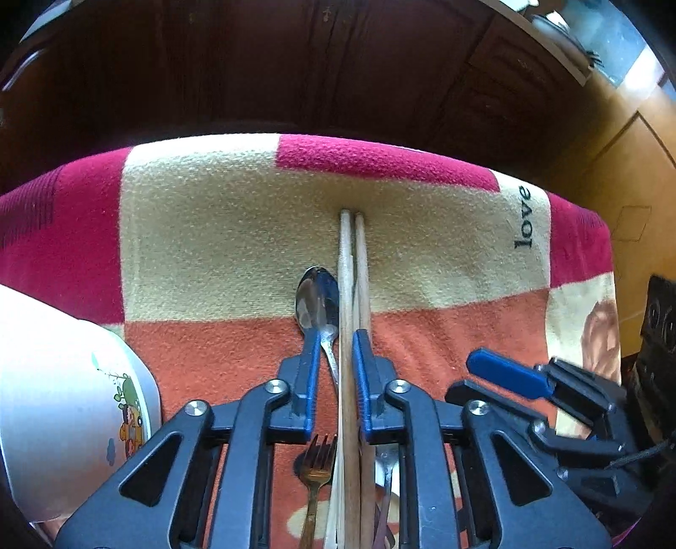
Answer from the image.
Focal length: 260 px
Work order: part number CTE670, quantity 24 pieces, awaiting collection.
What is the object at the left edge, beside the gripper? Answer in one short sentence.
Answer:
It is a white container with a colourful cartoon picture on it.
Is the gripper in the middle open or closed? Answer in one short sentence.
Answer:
The gripper is open slightly, with its jaws on either side of the sticks.
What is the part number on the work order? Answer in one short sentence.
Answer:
The part number is CTE670.
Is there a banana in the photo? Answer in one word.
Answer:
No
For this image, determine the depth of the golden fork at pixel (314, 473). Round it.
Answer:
12 centimeters
